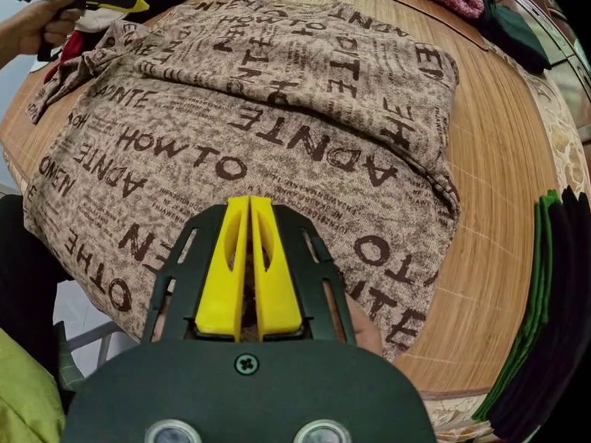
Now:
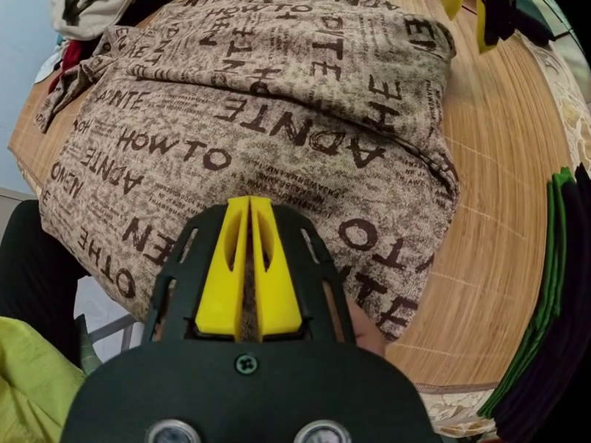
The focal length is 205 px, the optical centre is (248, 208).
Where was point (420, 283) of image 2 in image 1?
[428, 296]
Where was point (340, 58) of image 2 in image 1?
[356, 78]
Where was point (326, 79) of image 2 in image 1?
[343, 96]
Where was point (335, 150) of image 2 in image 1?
[352, 167]
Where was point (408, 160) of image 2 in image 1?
[415, 181]
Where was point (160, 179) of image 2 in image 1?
[166, 184]
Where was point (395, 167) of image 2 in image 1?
[405, 187]
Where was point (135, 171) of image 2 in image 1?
[137, 173]
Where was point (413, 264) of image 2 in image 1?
[421, 278]
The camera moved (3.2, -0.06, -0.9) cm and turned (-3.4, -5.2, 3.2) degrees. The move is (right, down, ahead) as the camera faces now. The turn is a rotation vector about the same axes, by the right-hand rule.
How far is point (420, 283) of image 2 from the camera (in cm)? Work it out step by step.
Same point in image 1: (428, 296)
Lens distortion: too large to triangulate
Depth by eye ≈ 12.1 cm
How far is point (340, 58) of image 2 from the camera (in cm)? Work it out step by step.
Same point in image 1: (356, 78)
Lens distortion: too large to triangulate
Depth by eye ≈ 19.0 cm
